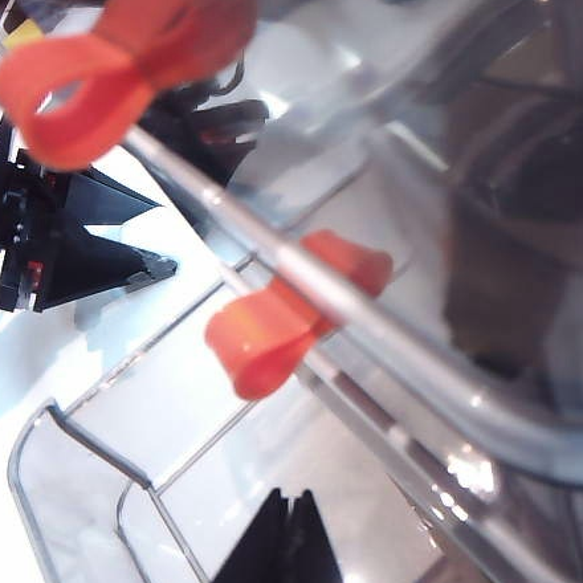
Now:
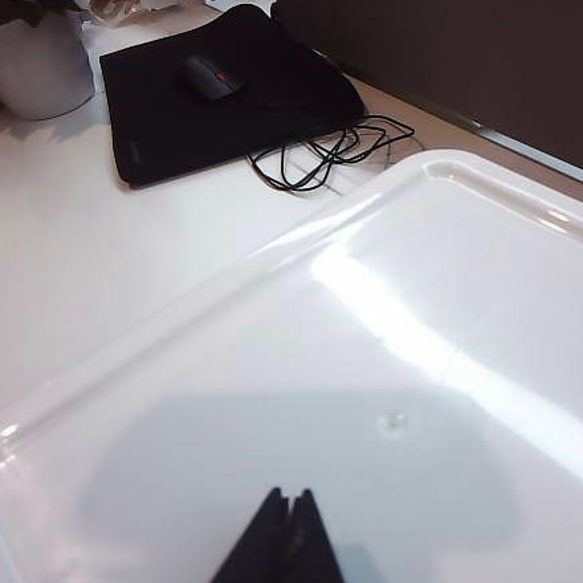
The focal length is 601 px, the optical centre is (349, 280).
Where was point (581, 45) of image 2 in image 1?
out of view
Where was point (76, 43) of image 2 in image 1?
out of view
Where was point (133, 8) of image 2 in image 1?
out of view
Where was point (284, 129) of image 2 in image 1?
out of view
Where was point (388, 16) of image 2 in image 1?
out of view
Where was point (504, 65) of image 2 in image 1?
out of view
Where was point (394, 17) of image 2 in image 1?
out of view
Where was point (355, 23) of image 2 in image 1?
out of view
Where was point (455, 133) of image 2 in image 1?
out of view
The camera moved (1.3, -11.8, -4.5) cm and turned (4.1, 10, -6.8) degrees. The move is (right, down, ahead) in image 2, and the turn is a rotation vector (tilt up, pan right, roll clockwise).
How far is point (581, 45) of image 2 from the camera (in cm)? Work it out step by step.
Same point in image 1: out of view, so can't triangulate
Estimated depth ≈ 48.1 cm
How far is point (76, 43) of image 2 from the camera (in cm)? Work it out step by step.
Same point in image 1: out of view, so can't triangulate
Estimated depth ≈ 78.3 cm
